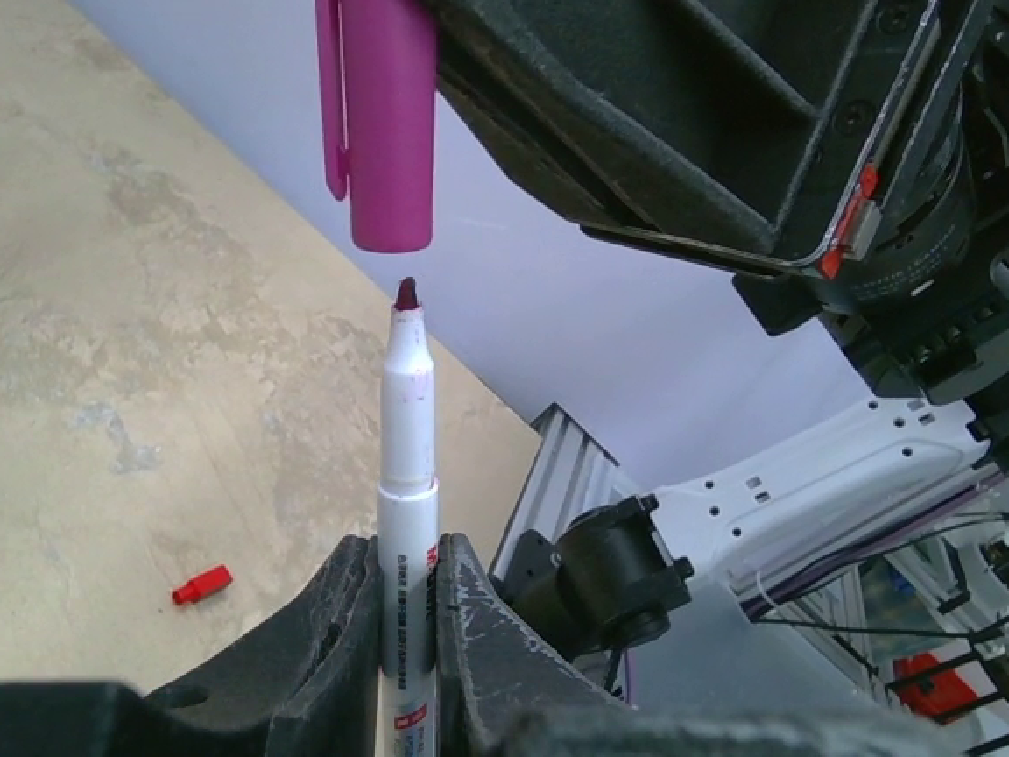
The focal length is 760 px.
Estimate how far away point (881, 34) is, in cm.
12.6
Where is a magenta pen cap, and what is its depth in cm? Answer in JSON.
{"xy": [389, 120], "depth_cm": 9.4}
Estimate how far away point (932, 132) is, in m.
0.141
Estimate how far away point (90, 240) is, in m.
0.543
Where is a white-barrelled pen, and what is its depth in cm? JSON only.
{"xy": [407, 444], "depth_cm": 11.3}
